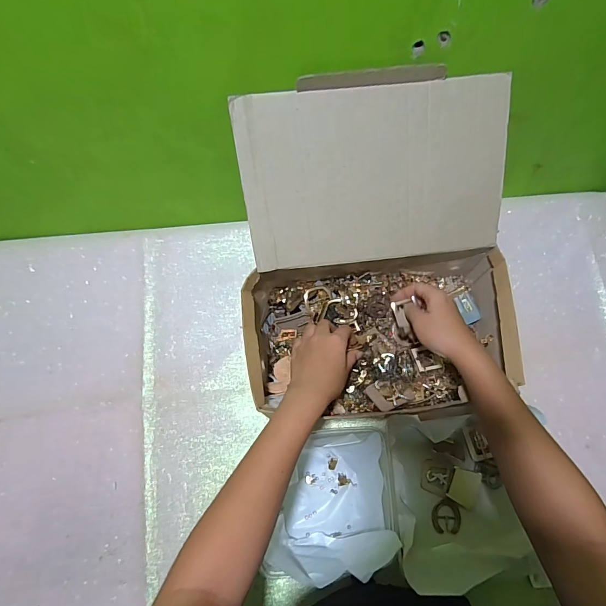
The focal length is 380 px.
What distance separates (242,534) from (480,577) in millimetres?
286

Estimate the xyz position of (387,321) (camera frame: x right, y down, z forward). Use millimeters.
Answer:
(126, 29, 539)

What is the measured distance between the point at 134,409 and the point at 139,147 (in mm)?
346

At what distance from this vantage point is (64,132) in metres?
0.490

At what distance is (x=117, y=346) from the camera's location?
581mm

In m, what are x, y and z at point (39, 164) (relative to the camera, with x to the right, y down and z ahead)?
(-0.323, -0.167, 0.527)

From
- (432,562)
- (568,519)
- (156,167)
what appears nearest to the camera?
(568,519)

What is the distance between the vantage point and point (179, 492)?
19.78 inches

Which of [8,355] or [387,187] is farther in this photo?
[8,355]

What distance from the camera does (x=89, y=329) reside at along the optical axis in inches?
23.52

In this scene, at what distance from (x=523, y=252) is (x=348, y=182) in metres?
0.336

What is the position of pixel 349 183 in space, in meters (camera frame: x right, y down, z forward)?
(0.060, -0.141, 0.471)

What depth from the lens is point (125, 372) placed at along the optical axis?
0.568 meters

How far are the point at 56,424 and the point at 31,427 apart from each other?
0.032 meters

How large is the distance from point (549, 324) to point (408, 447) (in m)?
0.297

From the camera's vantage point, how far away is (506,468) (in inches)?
13.29

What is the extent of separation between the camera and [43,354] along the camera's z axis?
583mm

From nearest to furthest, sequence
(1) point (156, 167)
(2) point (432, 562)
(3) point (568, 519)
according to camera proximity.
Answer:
(3) point (568, 519)
(2) point (432, 562)
(1) point (156, 167)

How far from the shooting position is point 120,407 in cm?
55.1

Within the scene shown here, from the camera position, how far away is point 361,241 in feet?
1.601

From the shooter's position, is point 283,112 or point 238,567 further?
point 283,112

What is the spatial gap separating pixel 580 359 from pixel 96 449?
719mm

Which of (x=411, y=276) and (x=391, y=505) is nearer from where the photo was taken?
(x=391, y=505)
